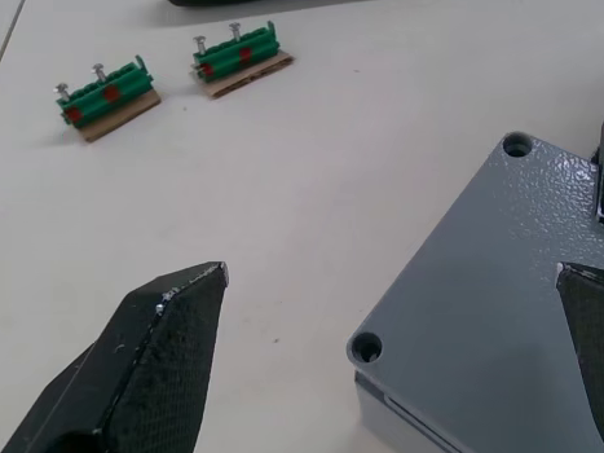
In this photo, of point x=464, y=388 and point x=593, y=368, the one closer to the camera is point x=593, y=368.
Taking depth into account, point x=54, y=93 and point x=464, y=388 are 11.0 in apart.
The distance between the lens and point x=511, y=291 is 4.5 in.
